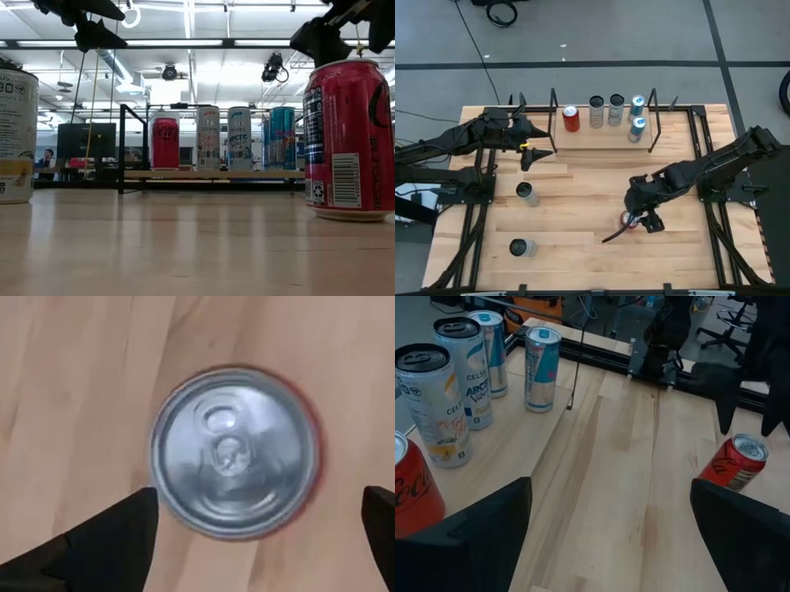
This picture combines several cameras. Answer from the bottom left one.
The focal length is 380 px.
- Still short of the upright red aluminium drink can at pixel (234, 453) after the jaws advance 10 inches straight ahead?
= No.
